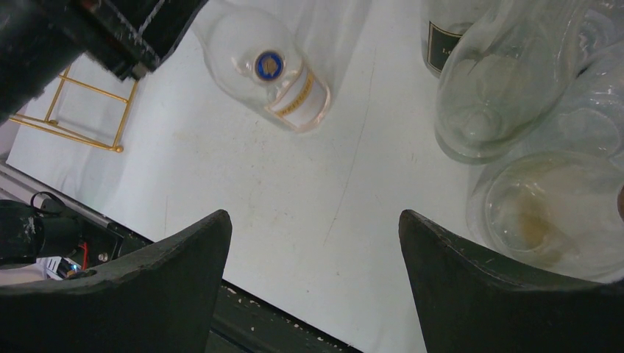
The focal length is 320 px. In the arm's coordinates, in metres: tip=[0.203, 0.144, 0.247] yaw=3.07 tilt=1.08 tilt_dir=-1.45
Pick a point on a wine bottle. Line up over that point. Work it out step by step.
Wine bottle: at (449, 16)
Going straight down, the gripper lands at: (385, 223)
Error right in the picture ≈ 0.075 m
Error up in the picture ≈ 0.165 m
Picture right, in the arm's axes = (cos(yaw), sin(yaw)) = (cos(3.07), sin(3.07)) = (-0.997, 0.072)
Picture up, in the arm's axes = (-sin(yaw), cos(yaw)) = (-0.072, -0.997)
Move = error right × picture right + error up × picture up = 0.075 × (-0.997, 0.072) + 0.165 × (-0.072, -0.997) = (-0.087, -0.159) m
Target = tip + move = (0.203, 0.144) + (-0.087, -0.159) = (0.116, -0.015) m
Distance to move = √((-0.087)² + (-0.159)²) = 0.181 m
Lined up already (within 0.02 m)? 0.181 ≥ 0.02, so no
